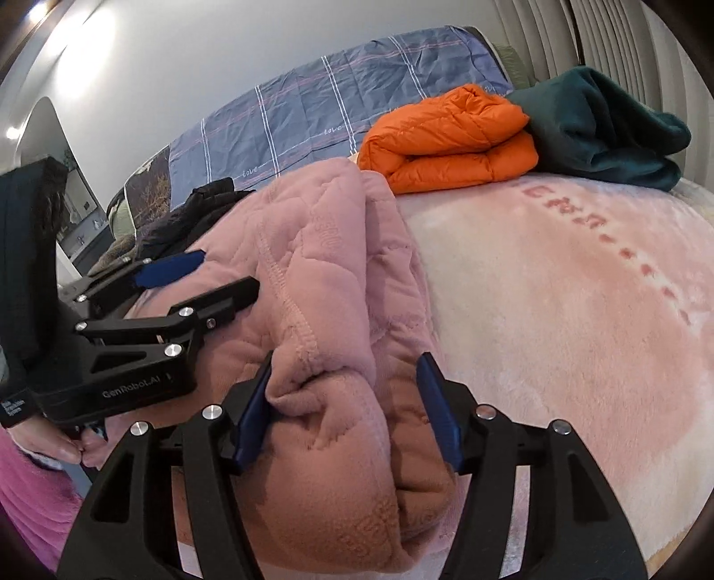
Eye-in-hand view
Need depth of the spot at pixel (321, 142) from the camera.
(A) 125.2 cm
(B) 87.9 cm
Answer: B
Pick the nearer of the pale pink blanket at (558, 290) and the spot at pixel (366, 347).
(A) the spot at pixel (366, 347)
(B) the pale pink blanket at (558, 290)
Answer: A
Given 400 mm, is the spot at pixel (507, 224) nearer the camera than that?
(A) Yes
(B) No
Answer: A
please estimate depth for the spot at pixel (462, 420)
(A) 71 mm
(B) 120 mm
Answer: A
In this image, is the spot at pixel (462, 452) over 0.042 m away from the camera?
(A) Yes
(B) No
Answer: A
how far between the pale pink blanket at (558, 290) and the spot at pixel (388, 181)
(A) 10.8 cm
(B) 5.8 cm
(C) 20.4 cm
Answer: C
